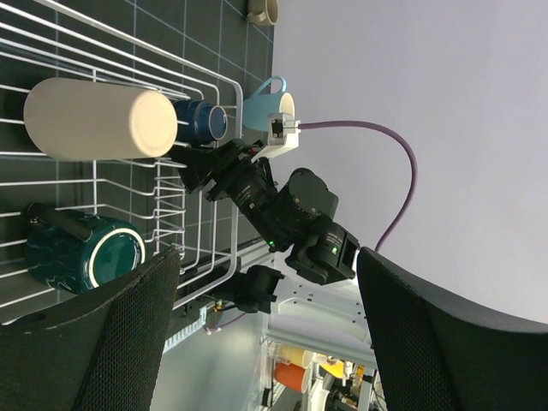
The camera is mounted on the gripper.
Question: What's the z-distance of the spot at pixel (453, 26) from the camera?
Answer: Roughly 74.9 centimetres

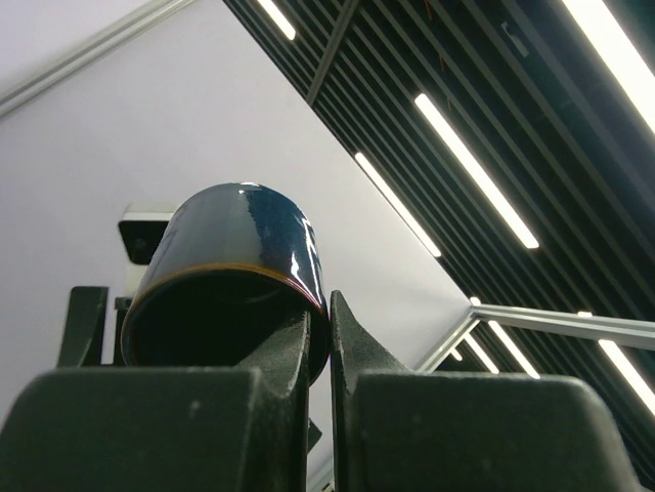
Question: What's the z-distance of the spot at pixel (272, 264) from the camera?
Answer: Roughly 11.7 centimetres

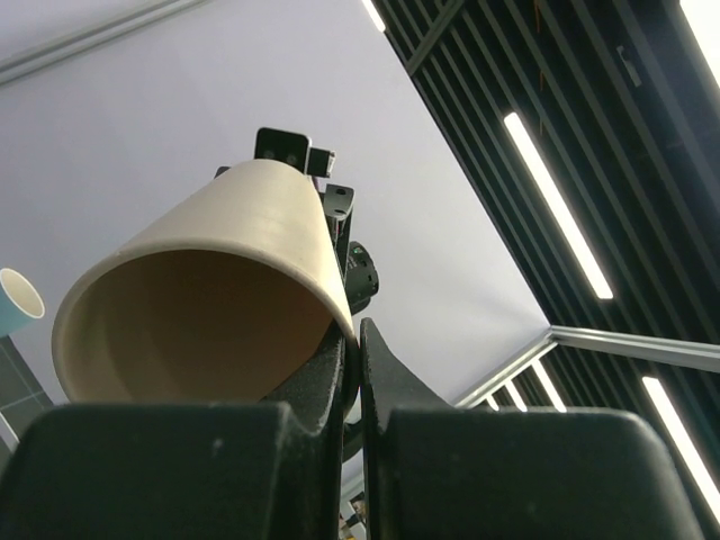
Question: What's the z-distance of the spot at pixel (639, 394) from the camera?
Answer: Roughly 253.7 centimetres

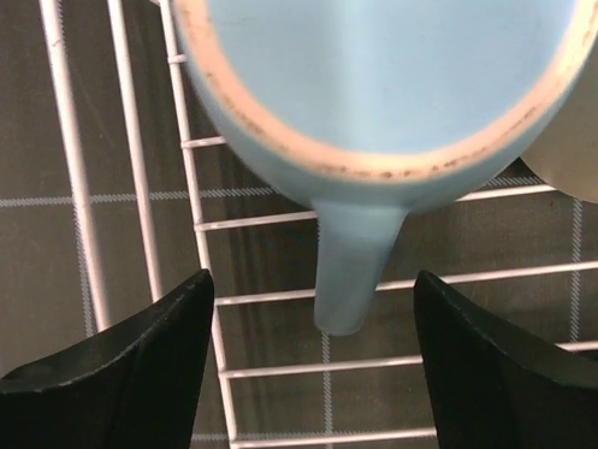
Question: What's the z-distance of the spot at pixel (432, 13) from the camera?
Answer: Roughly 5.9 centimetres

